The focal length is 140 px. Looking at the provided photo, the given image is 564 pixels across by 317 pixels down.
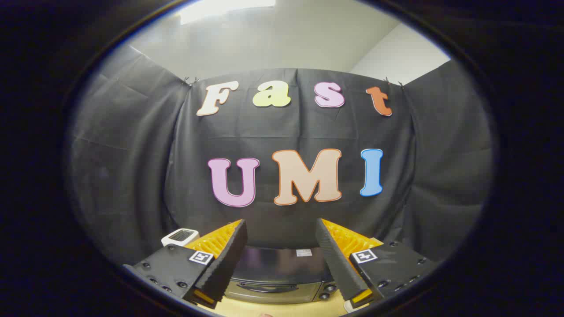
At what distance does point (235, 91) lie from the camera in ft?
2.588

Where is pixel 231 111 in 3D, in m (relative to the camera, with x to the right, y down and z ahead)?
(-0.320, -0.367, 0.772)

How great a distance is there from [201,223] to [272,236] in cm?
44.4

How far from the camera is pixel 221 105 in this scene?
2.560ft

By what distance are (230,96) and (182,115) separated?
38.4 centimetres

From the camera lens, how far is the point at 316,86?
771mm

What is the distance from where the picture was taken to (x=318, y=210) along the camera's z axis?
0.695 metres

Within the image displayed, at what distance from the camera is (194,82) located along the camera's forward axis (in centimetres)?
81.3

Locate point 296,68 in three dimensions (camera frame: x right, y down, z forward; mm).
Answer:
(76, -768, 792)

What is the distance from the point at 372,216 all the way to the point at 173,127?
4.716ft

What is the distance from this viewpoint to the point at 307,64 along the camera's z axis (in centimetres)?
173.8

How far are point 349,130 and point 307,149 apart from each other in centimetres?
27.9

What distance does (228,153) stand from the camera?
742 millimetres

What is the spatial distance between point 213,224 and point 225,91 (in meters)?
0.964

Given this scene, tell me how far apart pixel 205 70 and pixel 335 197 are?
8.323 feet

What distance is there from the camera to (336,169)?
707mm

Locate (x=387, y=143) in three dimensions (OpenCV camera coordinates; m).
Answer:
(0.628, -0.146, 0.723)

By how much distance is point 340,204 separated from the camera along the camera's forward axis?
2.285 ft
